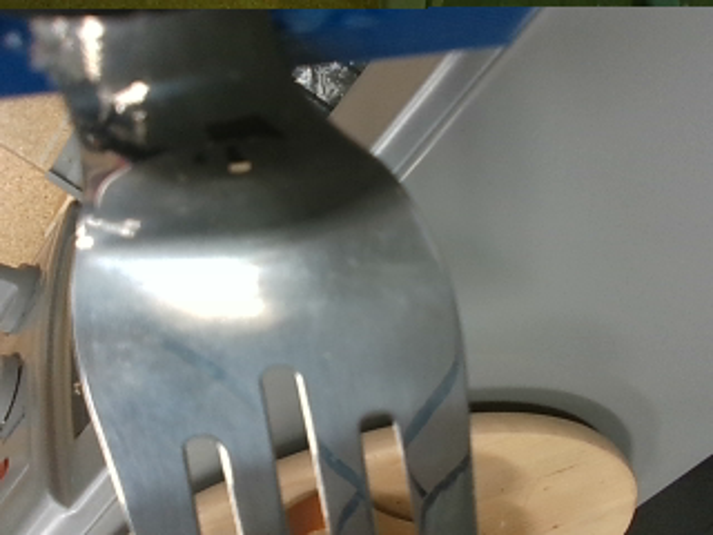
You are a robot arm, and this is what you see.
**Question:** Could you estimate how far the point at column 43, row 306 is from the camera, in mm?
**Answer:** 298

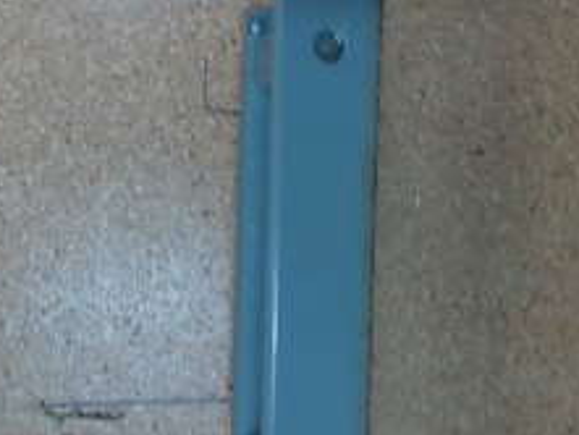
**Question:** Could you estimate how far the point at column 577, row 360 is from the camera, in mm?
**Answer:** 252

